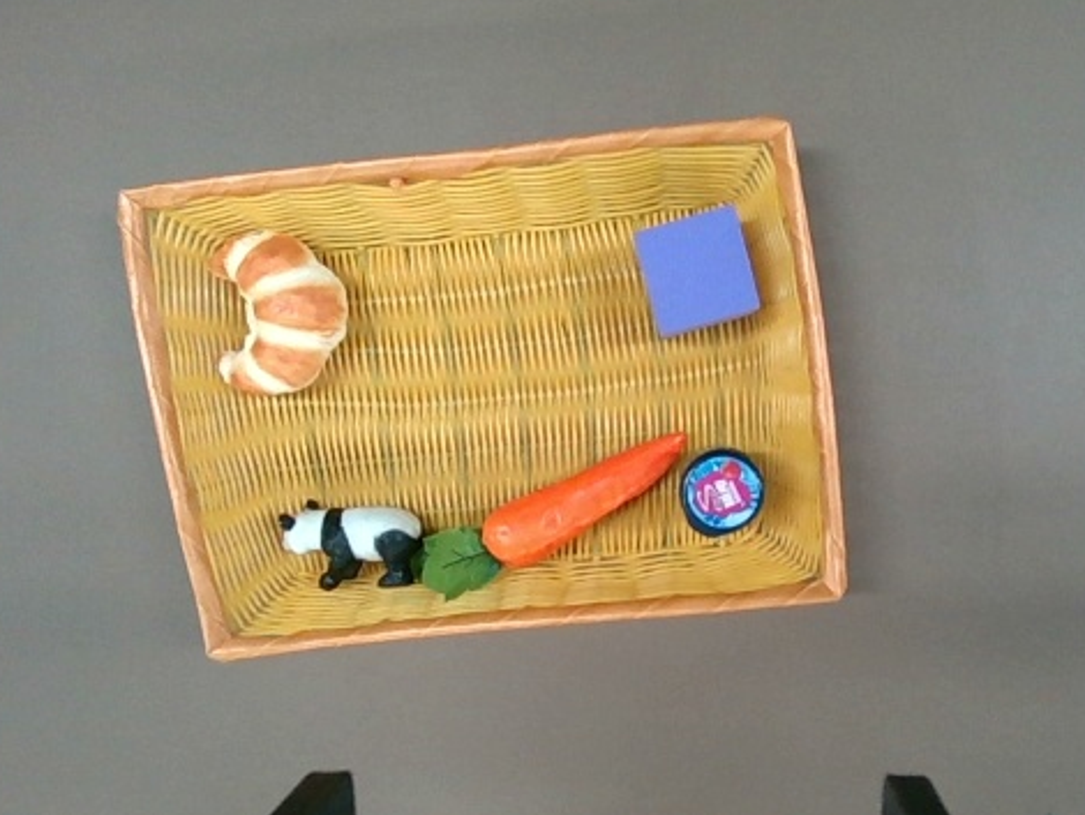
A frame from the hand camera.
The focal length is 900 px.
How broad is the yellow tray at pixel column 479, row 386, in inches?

Around 10.9 in, I'd say.

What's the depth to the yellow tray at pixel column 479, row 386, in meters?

About 0.580 m from the camera.

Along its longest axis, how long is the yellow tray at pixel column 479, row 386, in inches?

Somewhere around 15.6 in.

